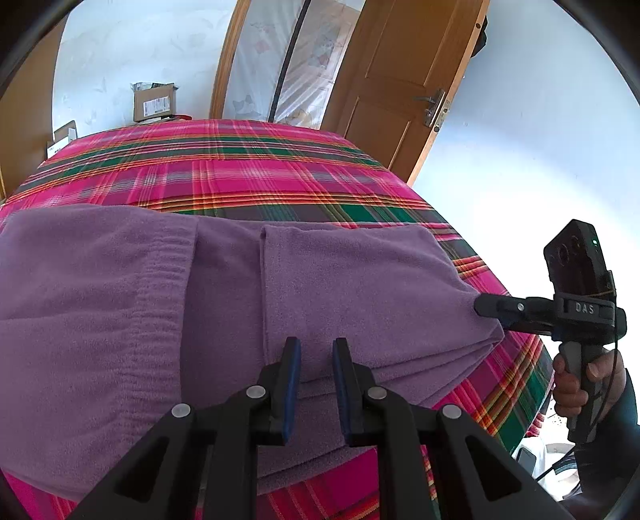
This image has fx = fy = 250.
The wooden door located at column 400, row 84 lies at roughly 32.9 inches from the camera.
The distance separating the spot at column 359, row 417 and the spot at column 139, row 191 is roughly 11.5 inches.
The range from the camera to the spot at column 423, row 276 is 7.5 inches.
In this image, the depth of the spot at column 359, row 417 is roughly 2.7 inches.
